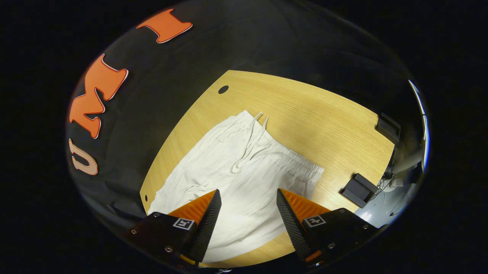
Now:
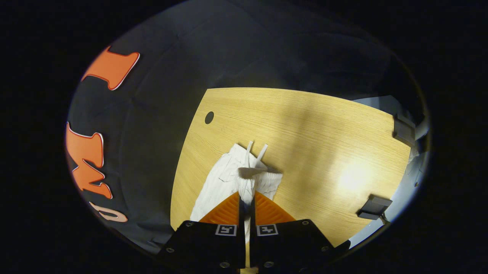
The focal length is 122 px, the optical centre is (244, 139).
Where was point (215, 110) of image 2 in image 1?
[231, 85]
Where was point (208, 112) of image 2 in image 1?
[223, 85]
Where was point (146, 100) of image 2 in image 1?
[175, 57]
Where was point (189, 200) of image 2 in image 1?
[173, 160]
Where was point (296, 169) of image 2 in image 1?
[293, 137]
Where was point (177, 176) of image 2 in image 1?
[170, 137]
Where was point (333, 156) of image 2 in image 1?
[327, 132]
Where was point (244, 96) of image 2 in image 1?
[262, 78]
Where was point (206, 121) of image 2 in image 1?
[219, 92]
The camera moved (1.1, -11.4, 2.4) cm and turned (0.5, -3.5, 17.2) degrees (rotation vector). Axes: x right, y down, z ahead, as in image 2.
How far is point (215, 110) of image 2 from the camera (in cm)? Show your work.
Match in image 1: (231, 85)
Lens distortion: too large to triangulate
Depth by eye ≈ 46.4 cm
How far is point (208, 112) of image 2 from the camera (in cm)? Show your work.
Match in image 1: (223, 85)
Lens distortion: too large to triangulate
Depth by eye ≈ 49.5 cm
